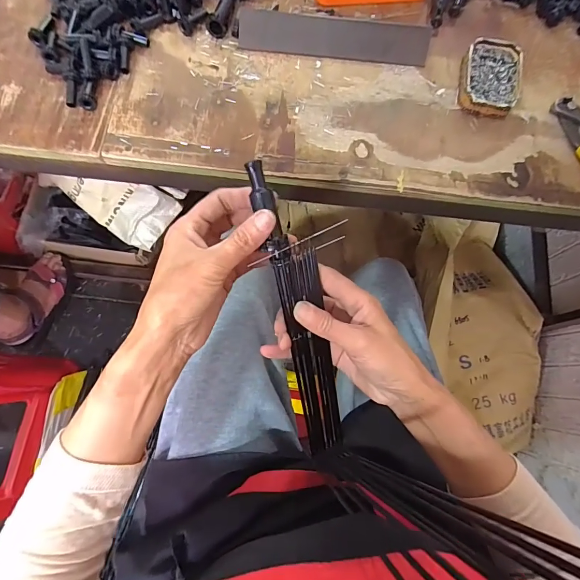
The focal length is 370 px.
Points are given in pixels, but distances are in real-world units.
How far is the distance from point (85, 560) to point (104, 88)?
45.5cm

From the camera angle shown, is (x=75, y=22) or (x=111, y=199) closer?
(x=75, y=22)

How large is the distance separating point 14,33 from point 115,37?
0.391ft

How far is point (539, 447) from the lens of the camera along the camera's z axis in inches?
35.43

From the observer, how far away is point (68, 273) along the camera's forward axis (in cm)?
93.5

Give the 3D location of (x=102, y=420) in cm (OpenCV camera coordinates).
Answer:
(-13.5, 9.4, 26.3)

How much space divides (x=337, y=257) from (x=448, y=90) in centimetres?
70.9

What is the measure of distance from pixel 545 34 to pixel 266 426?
0.577 metres

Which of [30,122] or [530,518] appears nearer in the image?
[530,518]

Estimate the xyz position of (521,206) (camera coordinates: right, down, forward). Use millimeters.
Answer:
(249, -90, 392)

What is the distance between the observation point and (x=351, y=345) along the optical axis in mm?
296

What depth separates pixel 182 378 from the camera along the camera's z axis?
1.389 feet

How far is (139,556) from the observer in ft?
1.266

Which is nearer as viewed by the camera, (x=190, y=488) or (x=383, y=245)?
(x=190, y=488)

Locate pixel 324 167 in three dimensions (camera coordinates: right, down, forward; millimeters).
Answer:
(37, -131, 391)

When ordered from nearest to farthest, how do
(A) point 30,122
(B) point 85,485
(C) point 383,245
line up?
(B) point 85,485 → (A) point 30,122 → (C) point 383,245

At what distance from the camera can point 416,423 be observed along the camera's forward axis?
0.317 m

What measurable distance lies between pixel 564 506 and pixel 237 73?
106.9 centimetres

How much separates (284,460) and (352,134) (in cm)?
36.8

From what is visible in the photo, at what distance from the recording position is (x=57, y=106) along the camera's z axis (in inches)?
15.75

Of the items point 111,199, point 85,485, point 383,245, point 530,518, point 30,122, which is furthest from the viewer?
point 383,245

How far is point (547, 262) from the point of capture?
92.6 centimetres

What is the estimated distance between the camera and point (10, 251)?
88.0cm
